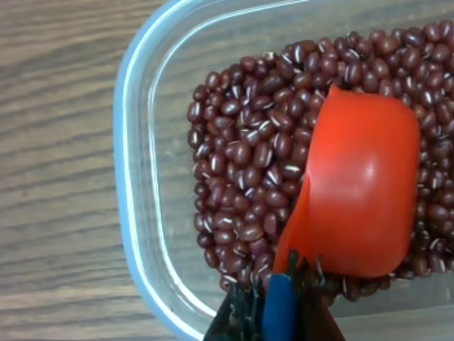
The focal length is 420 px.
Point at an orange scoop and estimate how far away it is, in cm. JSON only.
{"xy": [349, 223], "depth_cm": 11.9}
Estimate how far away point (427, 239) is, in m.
0.141
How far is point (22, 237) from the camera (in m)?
0.197
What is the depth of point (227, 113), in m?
0.153
